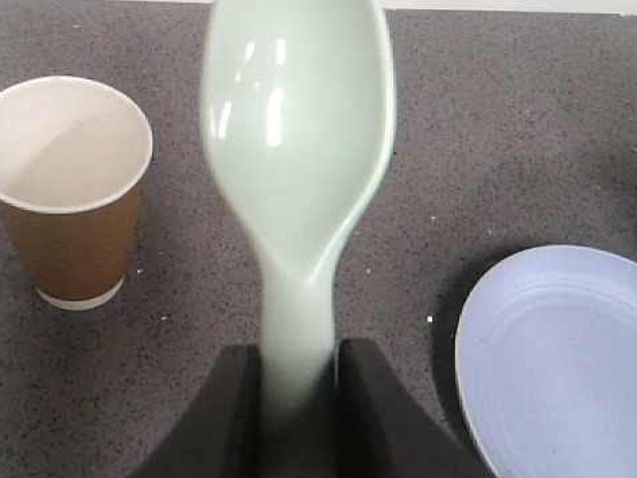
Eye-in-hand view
farther of the point at [46, 268] and the point at [195, 286]: the point at [195, 286]
the point at [336, 230] distance from the point at [270, 38]: 4.3cm
the point at [28, 345] vs the point at [380, 442] farther: the point at [28, 345]
distance camera to the point at [270, 38]: 13.5cm
the point at [336, 230] compared to the point at [78, 362], nearer: the point at [336, 230]
